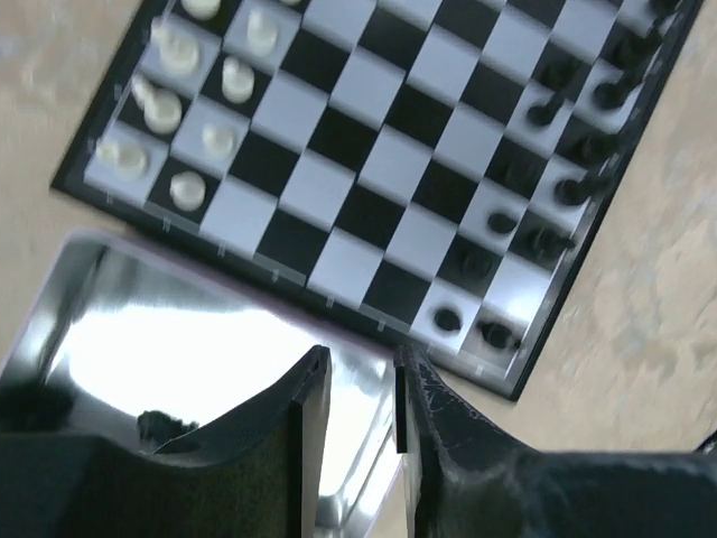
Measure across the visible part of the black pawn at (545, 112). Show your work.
Physical size ≈ 2.2 cm
Opposite edges: (528, 121), (563, 104)
Apparent size = sqrt((563 - 528)^2 + (121 - 104)^2) = 39 px
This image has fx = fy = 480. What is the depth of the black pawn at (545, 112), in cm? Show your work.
Depth = focal length * physical size / apparent size = 480 * 2.2 / 39 = 27.1 cm
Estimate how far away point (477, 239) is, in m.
0.277
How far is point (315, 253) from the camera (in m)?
0.266
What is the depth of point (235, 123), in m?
0.257
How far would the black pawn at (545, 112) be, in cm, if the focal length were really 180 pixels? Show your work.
Depth = focal length * physical size / apparent size = 180 * 2.2 / 39 = 10.2 cm
